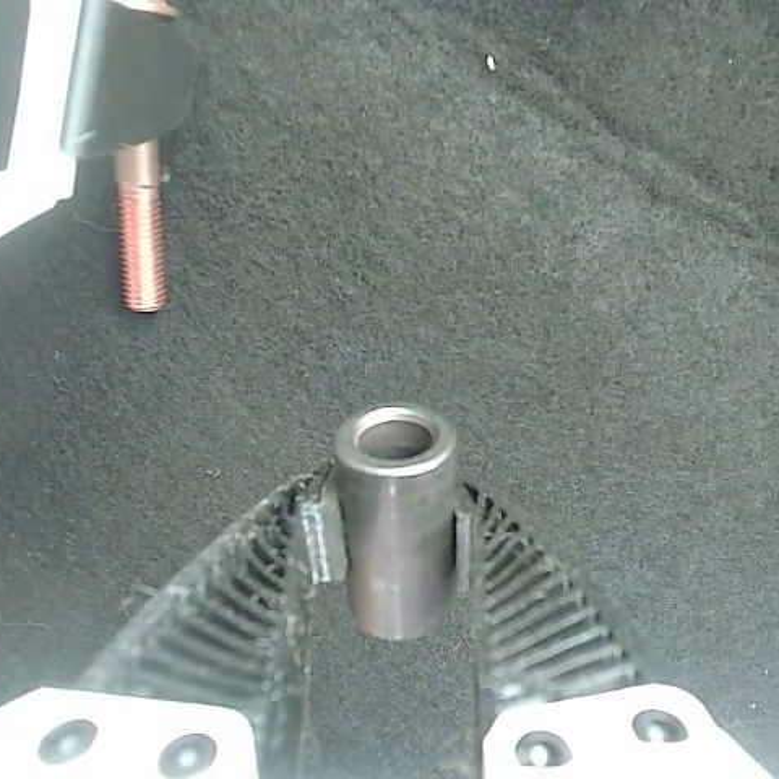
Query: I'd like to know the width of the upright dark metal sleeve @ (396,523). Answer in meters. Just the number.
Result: 0.018
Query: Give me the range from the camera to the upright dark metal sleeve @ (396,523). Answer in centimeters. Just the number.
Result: 11.5
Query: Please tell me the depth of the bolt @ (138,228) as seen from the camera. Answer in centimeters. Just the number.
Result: 17.8
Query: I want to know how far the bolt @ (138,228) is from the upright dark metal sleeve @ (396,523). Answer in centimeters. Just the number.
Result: 11.0
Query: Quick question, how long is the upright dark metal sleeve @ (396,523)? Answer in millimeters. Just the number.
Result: 41
